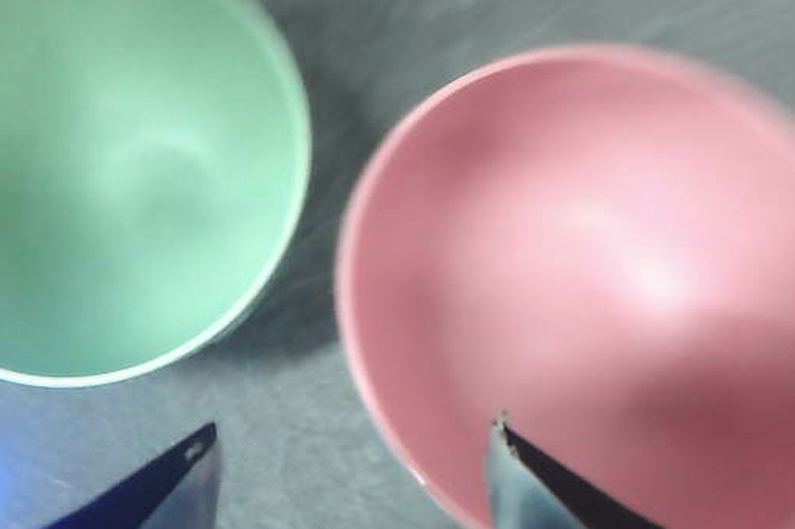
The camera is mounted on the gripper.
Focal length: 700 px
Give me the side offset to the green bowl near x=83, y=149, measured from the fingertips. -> Left 0.115m.
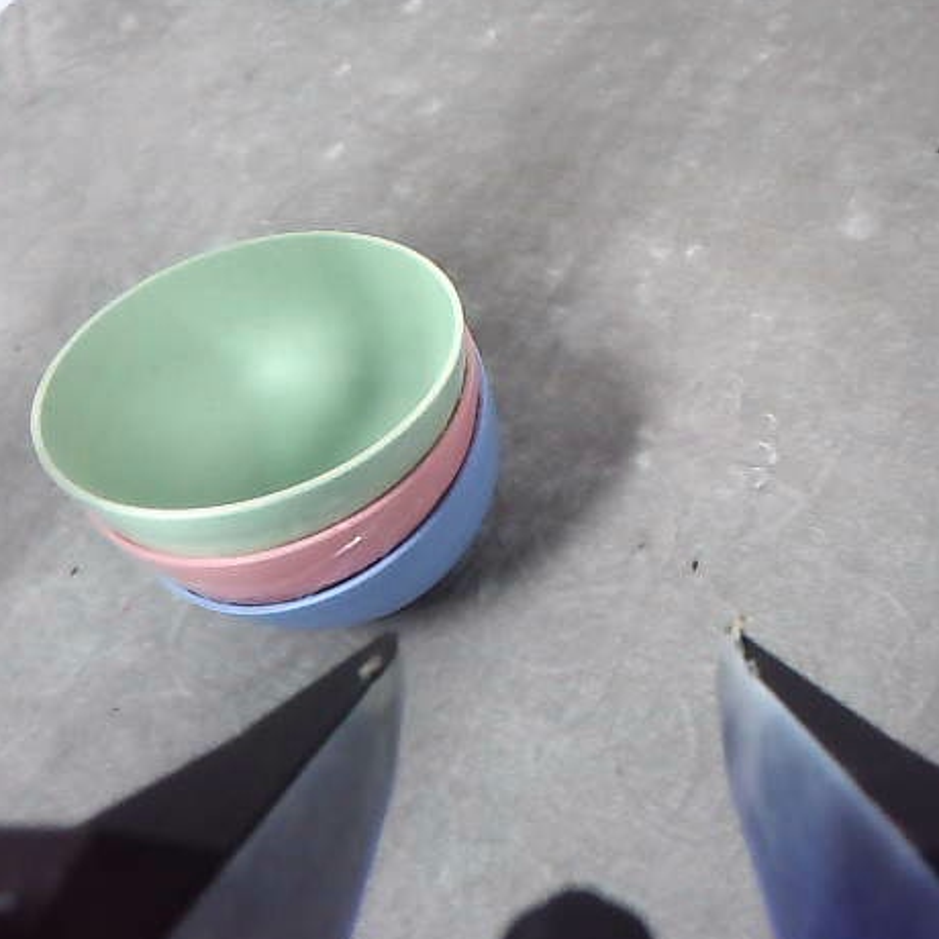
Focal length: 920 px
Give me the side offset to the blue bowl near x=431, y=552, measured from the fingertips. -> Left 0.046m.
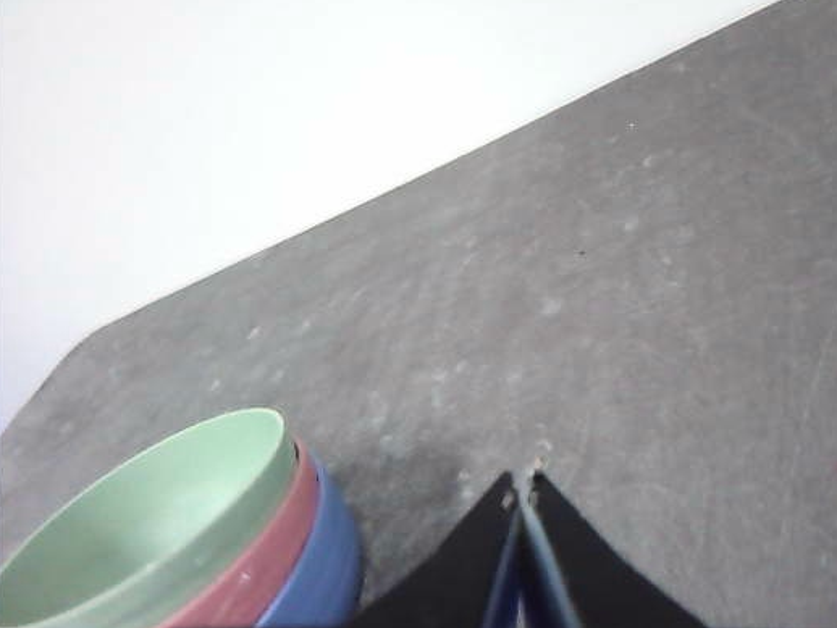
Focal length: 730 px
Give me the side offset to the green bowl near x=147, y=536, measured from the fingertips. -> Left 0.211m.
